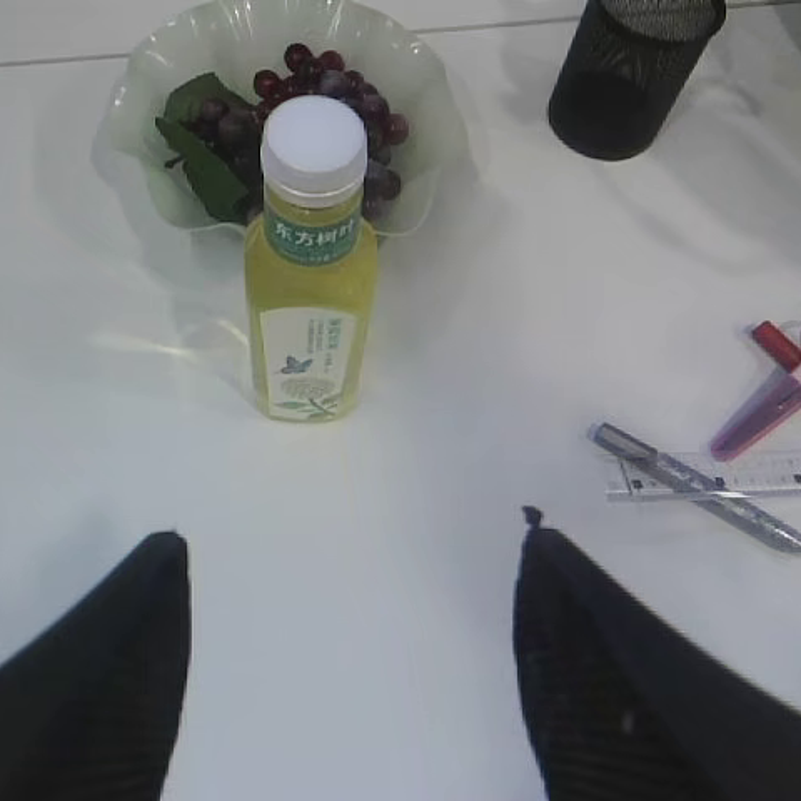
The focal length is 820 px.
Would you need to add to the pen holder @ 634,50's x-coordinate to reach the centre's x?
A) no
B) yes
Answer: A)
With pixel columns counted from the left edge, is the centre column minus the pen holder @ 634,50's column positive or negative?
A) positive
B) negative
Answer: B)
